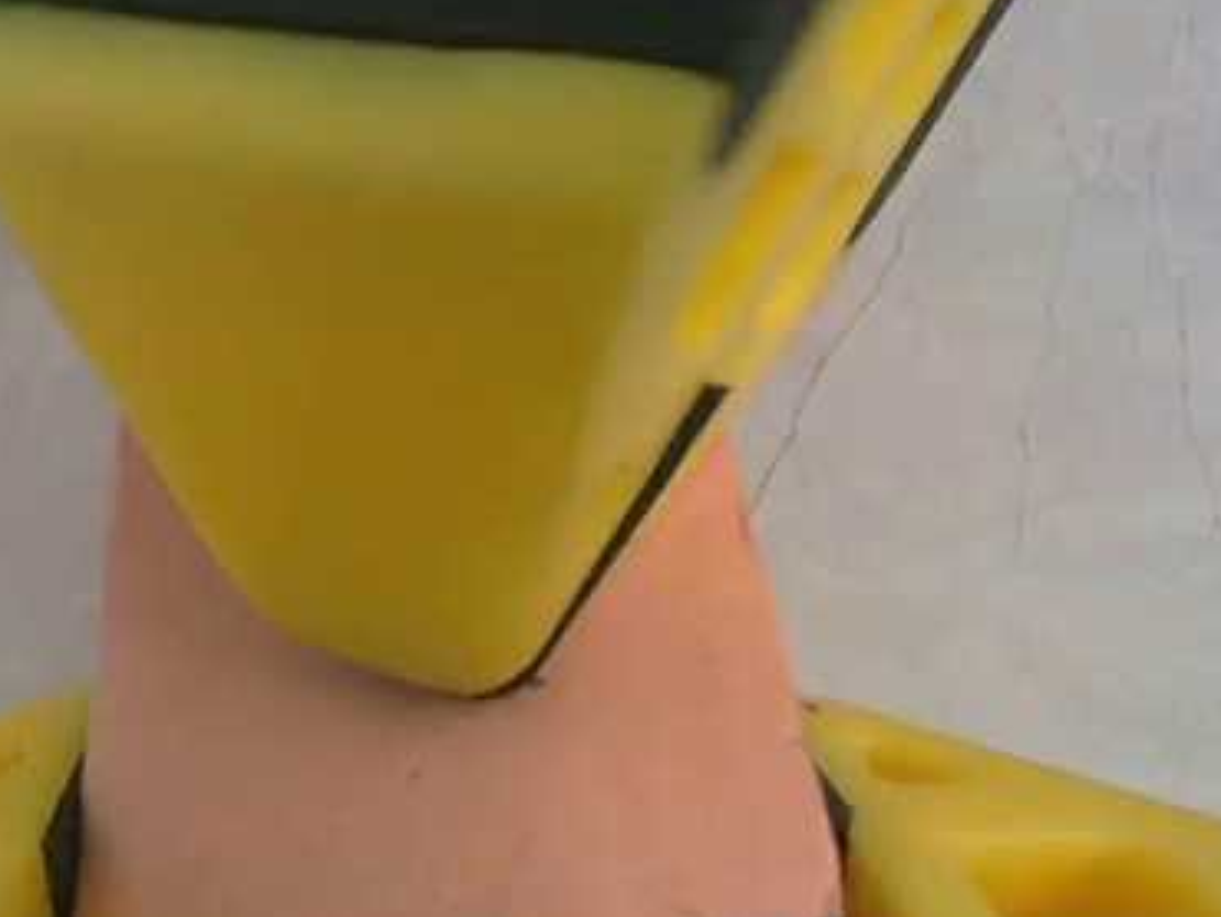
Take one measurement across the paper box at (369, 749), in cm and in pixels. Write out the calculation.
Real size ~ 4.3 cm
Endpoints: (87, 742), (810, 762)
Size in the image = sqrt((810 - 87)**2 + (762 - 742)**2) = 723 px
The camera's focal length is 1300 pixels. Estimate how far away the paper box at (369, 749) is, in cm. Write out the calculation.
Distance = focal length * real size / size in the image = 1300 * 4.3 / 723 = 7.7 cm
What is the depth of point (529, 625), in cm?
6.6
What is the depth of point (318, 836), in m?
0.071
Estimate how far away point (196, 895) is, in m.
0.069
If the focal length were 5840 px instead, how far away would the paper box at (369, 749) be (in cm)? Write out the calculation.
Distance = focal length * real size / size in the image = 5840 * 4.3 / 723 = 34.7 cm
